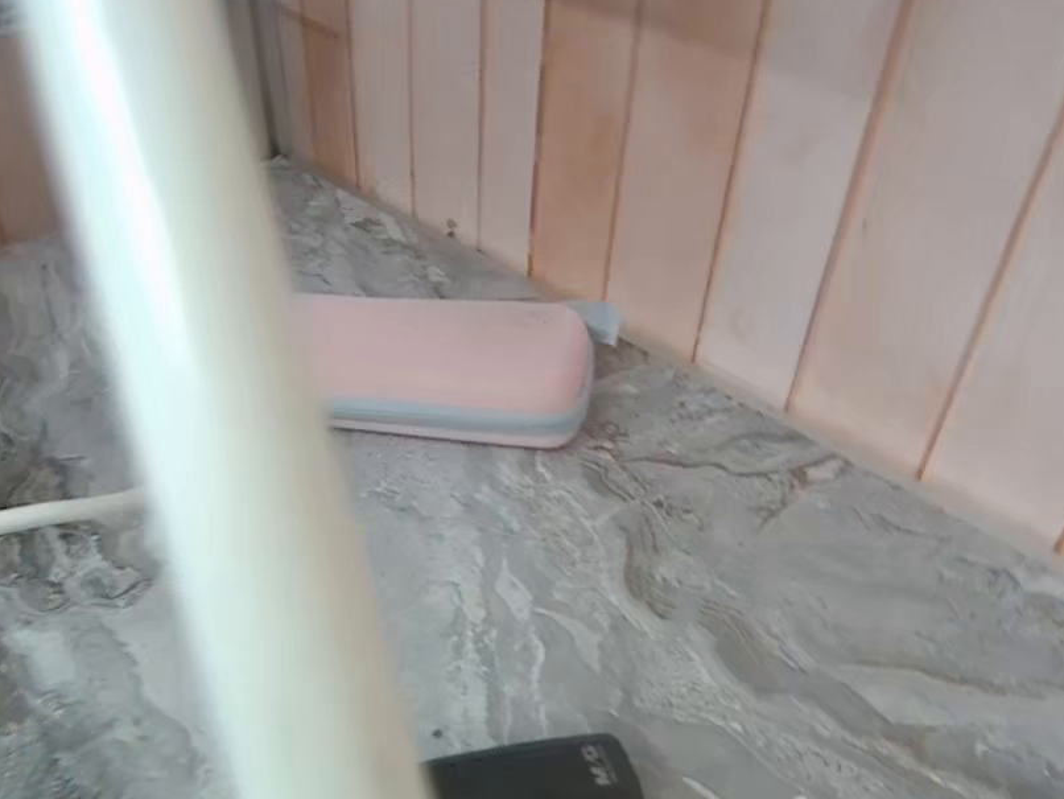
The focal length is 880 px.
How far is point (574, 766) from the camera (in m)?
0.27
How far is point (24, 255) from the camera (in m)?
0.57
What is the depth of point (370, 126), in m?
0.66
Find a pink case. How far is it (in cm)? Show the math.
Pixel: (433, 370)
Opposite edges: (443, 438), (447, 300)
Size in pixels = sqrt((447 - 443)**2 + (438 - 300)**2) = 138 px
Physical size ~ 6.9 cm
Depth = focal length * physical size / size in pixels = 880 * 6.9 / 138 = 44.0 cm
